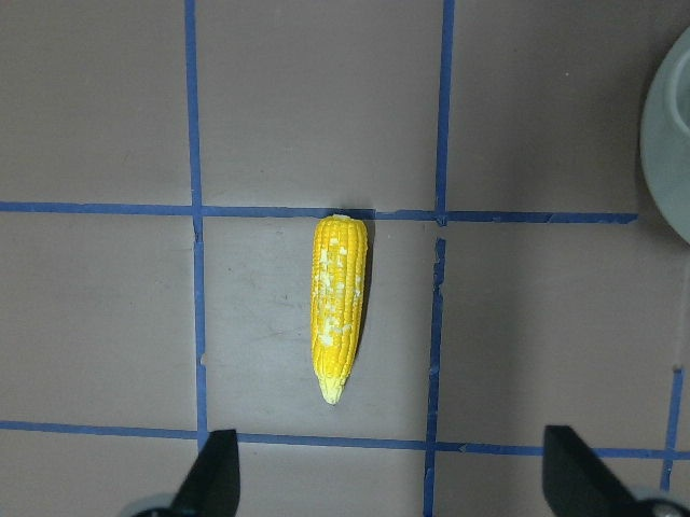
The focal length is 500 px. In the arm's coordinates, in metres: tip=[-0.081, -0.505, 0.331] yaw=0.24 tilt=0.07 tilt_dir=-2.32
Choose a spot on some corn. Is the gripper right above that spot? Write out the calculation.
Corn: pixel (339, 263)
Going straight down, the gripper lands at: (380, 268)
Error right in the picture ≈ -0.037 m
Error up in the picture ≈ 0.013 m
Picture right, in the arm's axes = (cos(yaw), sin(yaw)) = (cos(0.24), sin(0.24)) = (0.971, 0.238)
Picture up, in the arm's axes = (-sin(yaw), cos(yaw)) = (-0.238, 0.971)
Move = error right × picture right + error up × picture up = -0.037 × (0.971, 0.238) + 0.013 × (-0.238, 0.971) = (-0.039, 0.004) m
Goal = tip + move = (-0.081, -0.505) + (-0.039, 0.004) = (-0.120, -0.501) m
Length of the move = √((-0.039)² + 0.004²) = 0.039 m
Lined up (within 0.02 m)? 0.039 ≥ 0.02, so no
